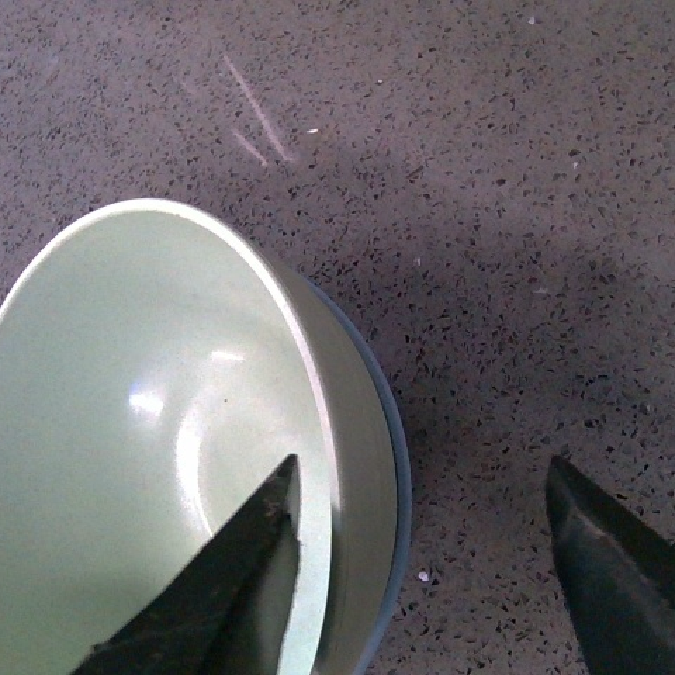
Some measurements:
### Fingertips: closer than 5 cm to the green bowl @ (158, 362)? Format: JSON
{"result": false}

